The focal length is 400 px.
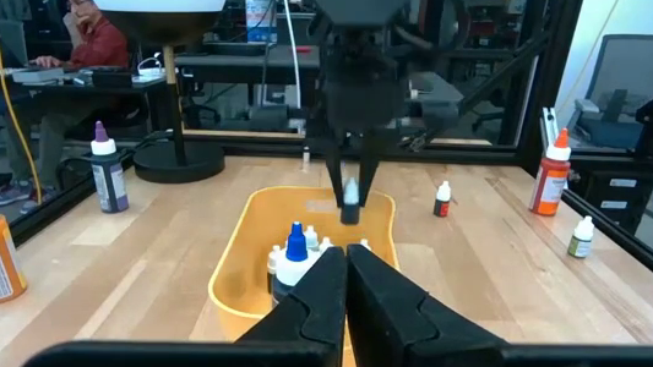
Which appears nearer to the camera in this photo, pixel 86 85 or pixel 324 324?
pixel 324 324

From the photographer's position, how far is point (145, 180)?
0.63m

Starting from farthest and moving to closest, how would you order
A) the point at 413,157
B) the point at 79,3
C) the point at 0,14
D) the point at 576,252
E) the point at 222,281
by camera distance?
the point at 0,14
the point at 79,3
the point at 413,157
the point at 576,252
the point at 222,281

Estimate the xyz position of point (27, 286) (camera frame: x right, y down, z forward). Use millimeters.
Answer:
(-290, 100, 366)

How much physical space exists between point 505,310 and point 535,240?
0.17m

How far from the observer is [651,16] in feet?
8.66

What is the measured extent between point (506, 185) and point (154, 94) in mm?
1760

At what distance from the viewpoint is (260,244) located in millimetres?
400

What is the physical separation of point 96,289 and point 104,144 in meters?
0.20

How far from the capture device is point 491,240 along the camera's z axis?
1.634 feet

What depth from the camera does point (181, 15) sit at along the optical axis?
533 millimetres

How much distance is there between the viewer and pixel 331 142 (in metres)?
0.35

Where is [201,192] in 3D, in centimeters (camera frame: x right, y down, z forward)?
(-19.1, 1.4, 59.8)

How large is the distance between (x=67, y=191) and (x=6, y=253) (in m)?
0.21

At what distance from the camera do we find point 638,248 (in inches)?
19.13

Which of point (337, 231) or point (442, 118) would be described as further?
point (337, 231)

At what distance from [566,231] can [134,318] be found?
0.52m

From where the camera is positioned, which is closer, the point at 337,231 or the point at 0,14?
the point at 337,231

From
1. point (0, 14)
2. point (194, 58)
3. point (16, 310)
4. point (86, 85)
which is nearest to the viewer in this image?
point (16, 310)

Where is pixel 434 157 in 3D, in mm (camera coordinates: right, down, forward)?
(207, -50, 775)

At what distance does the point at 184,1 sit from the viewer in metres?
0.52

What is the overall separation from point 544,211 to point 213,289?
0.49 metres

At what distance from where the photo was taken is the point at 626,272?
0.45 metres
